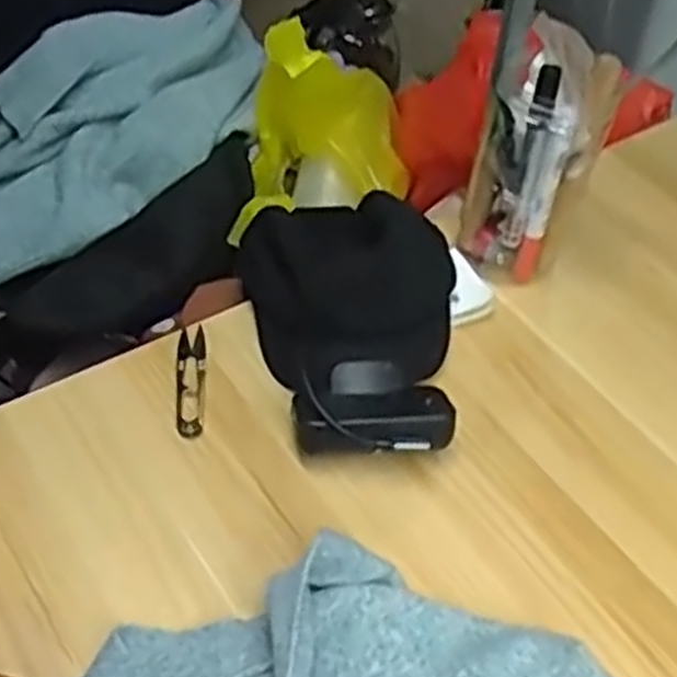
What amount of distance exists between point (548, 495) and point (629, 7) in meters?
1.293

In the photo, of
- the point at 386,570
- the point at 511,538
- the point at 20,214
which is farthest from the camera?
the point at 20,214

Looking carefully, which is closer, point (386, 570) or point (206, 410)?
point (386, 570)

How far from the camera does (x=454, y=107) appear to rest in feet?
2.724

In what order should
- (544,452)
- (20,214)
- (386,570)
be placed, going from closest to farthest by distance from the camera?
(386,570) < (544,452) < (20,214)

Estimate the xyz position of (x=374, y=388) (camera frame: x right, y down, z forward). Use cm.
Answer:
(2.3, 3.5, 60.1)

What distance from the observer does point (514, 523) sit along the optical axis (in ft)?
1.905

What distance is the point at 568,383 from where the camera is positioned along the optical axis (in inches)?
26.86

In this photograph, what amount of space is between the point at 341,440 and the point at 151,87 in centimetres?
47.1

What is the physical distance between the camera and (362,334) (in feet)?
1.967

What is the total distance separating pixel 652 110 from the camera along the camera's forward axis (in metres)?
0.977

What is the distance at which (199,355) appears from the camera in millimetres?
638

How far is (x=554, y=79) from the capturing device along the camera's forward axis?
621 millimetres

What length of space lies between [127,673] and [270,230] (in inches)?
14.69

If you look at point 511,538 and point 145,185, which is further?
point 145,185

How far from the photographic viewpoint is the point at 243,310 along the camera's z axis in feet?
2.197

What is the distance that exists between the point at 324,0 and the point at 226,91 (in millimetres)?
267

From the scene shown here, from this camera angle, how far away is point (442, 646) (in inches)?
18.26

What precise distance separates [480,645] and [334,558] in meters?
0.091

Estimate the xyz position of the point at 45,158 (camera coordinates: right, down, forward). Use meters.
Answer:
(-0.289, -0.176, 0.866)

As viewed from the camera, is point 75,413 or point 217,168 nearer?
point 75,413

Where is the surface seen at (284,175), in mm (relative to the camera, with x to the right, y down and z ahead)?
(-56, -160, 897)

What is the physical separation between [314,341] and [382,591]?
0.587ft
